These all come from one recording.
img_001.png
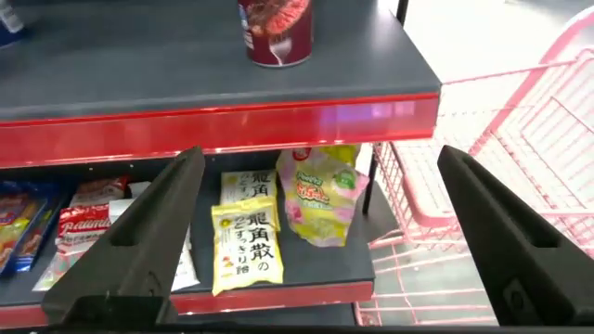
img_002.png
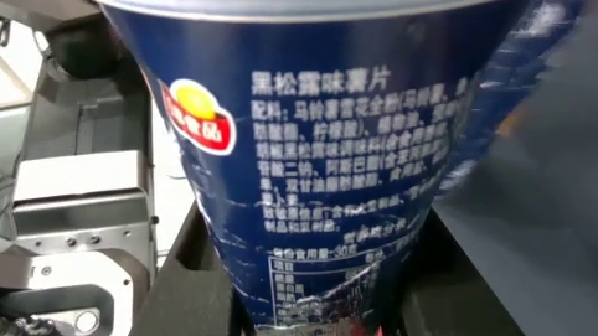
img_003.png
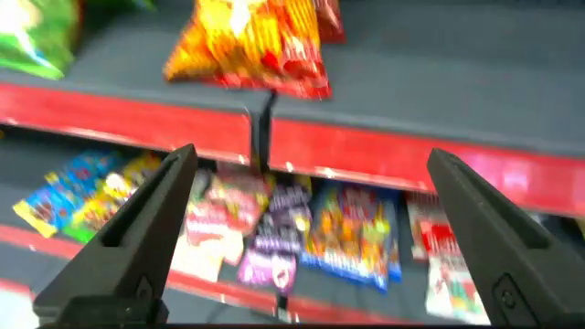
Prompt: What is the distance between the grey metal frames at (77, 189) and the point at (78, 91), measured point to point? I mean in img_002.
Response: 5.6 inches

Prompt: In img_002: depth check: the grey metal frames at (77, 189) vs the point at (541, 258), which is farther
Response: the grey metal frames at (77, 189)

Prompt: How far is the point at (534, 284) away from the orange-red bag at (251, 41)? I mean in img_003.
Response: 8.9 inches

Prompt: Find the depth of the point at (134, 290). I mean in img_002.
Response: 15.3 inches

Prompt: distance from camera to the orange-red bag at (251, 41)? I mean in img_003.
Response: 9.2 inches

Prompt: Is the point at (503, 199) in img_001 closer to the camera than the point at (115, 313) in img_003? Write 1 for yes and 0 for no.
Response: 0

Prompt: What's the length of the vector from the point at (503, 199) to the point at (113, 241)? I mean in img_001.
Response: 4.4 inches

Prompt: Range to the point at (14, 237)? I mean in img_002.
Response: 16.4 inches

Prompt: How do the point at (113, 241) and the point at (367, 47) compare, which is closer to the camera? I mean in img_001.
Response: the point at (113, 241)

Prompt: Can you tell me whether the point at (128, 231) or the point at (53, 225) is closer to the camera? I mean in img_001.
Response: the point at (128, 231)

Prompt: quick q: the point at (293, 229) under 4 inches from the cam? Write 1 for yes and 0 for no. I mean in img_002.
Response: 1

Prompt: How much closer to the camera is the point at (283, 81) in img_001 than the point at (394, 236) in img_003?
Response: 12.0 inches

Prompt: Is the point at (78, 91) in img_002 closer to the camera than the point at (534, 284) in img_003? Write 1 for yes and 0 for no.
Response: 0

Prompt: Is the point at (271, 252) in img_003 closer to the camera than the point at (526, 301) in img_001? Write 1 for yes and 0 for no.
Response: 0

